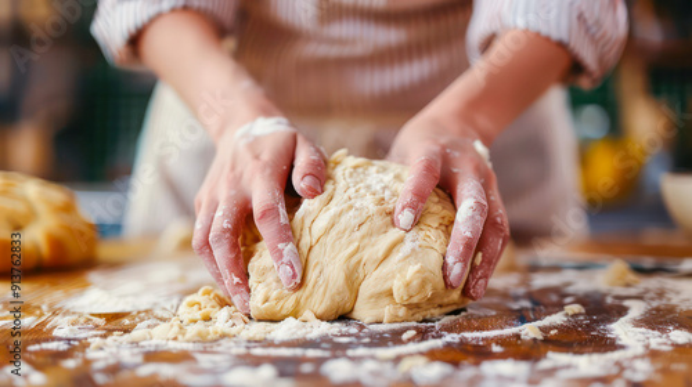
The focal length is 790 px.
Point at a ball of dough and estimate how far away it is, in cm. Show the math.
Location: (360, 250)
Endpoints: (252, 278), (451, 225)
Apparent span = sqrt((451 - 252)**2 + (278 - 225)**2) = 206 px
Physical span ~ 17.0 cm
Depth = focal length * physical span / apparent span = 790 * 17.0 / 206 = 65.2 cm
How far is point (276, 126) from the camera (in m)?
0.696
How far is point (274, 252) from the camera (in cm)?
62.6
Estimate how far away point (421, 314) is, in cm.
64.7
